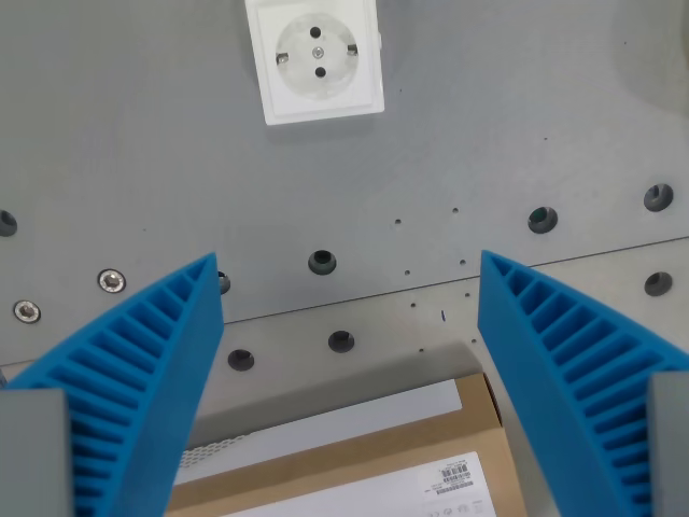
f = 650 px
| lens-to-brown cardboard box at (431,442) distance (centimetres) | 40.4 |
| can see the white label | true |
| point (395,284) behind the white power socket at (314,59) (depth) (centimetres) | 9.3 |
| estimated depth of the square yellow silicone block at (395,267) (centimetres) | not in view |
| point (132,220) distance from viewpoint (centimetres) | 40.1 |
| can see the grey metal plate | true |
